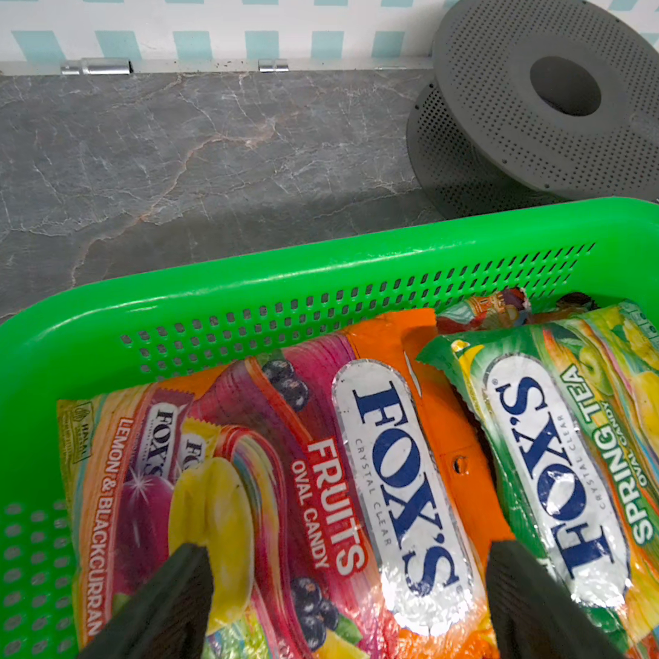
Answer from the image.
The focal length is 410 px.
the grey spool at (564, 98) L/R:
Right
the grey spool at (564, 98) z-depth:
12 inches
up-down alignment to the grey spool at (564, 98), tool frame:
4 inches up
